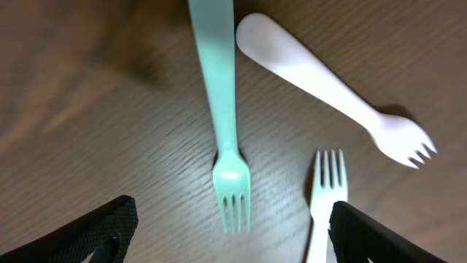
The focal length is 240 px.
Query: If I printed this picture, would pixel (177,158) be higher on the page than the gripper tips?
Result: yes
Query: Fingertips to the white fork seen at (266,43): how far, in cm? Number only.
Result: 8.9
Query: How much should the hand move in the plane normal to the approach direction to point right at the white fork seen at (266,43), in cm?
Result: right: 1.8 / up: 6.1
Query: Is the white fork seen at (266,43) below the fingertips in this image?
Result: no
